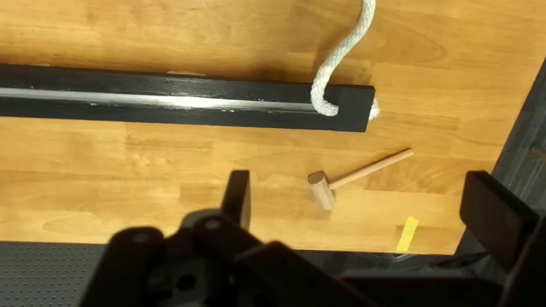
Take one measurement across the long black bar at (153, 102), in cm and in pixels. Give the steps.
Actual size ≈ 6.7 cm
Opposite edges: (153, 122), (155, 73)
Apparent size = √((155 - 153)² + (122 - 73)²) = 49 px
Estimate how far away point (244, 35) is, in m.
0.549
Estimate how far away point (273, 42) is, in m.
0.559
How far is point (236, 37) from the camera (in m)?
0.549
